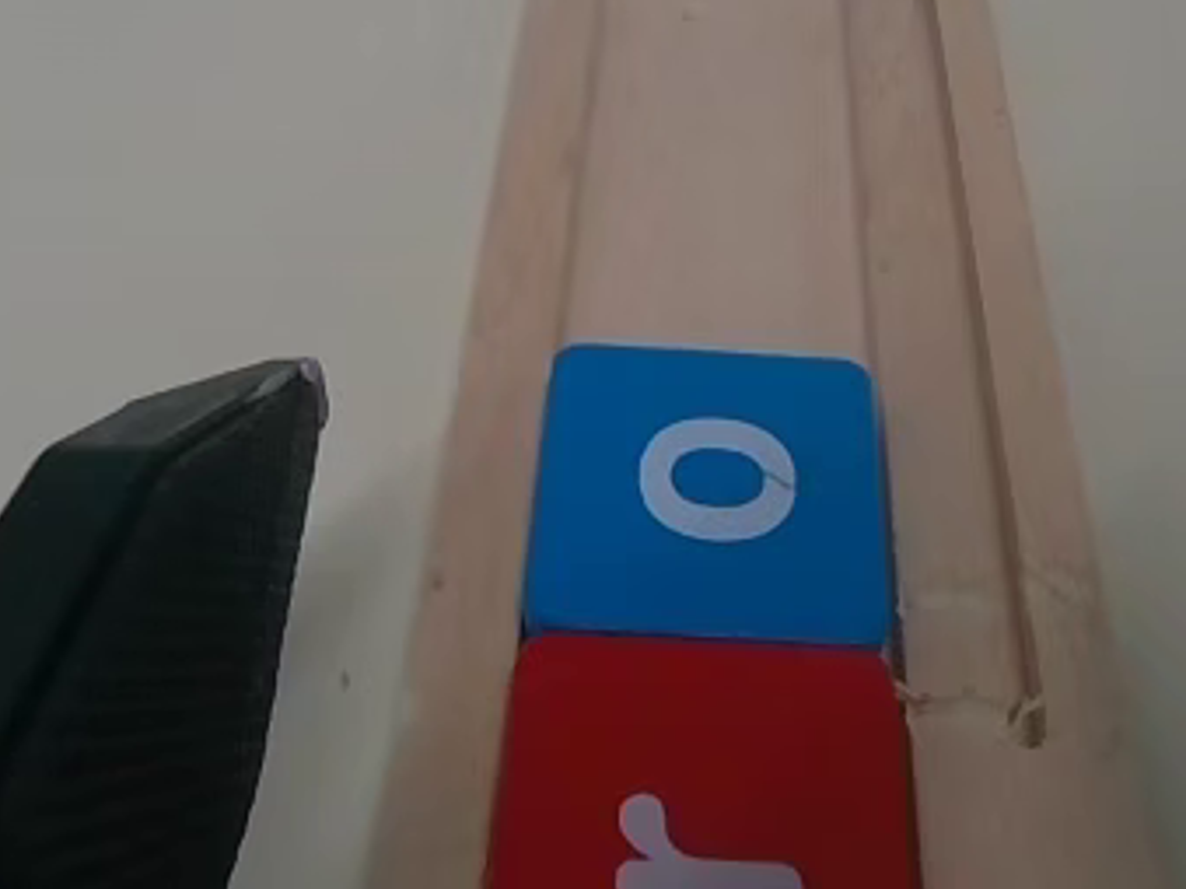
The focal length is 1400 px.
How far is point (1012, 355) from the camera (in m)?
0.141
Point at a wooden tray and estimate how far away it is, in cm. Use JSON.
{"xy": [757, 141], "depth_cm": 16.7}
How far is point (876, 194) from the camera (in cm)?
15.9
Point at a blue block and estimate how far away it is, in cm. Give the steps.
Position in the image: (708, 484)
Opposite edges: (537, 487), (883, 502)
Apparent size = sqrt((883 - 537)^2 + (502 - 487)^2) = 346 px
Physical size: about 3.0 cm
Depth = focal length * physical size / apparent size = 1400 * 3.0 / 346 = 12.1 cm
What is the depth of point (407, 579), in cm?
12.9
